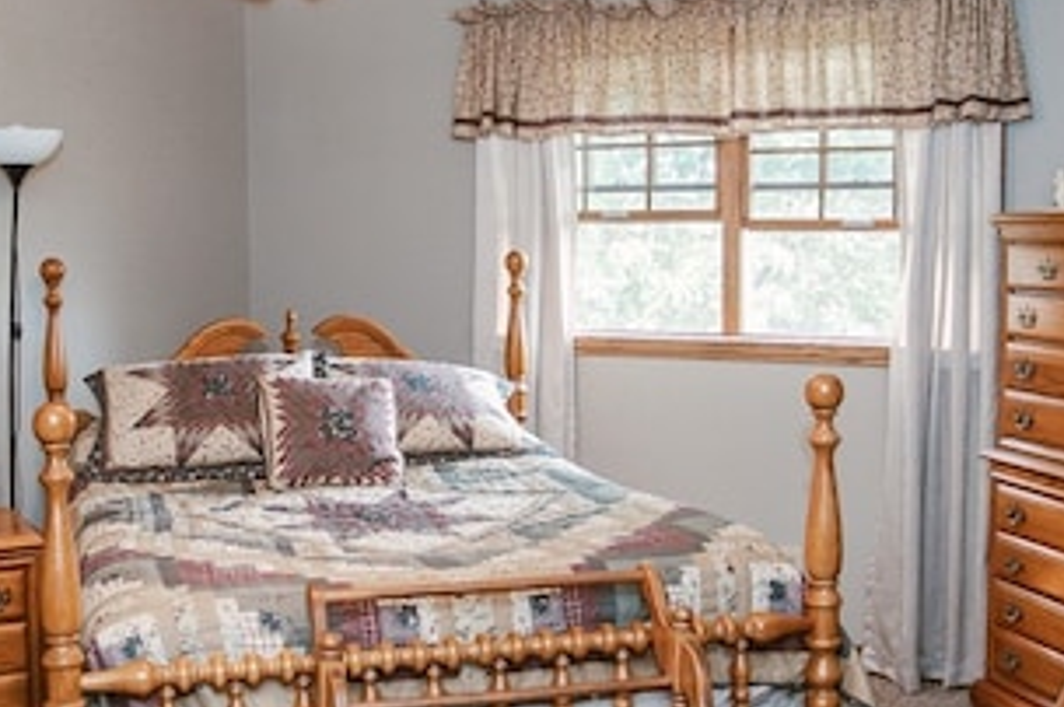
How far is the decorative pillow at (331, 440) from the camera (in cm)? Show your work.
Opposite edges: (263, 433), (398, 433)
Physical size ≈ 36.3 cm
Apparent size = 398 − 263 = 135 px
Focal length ≈ 1550 px
Depth = focal length × physical size ÷ apparent size = 1550 × 36.3 ÷ 135 = 416.8 cm
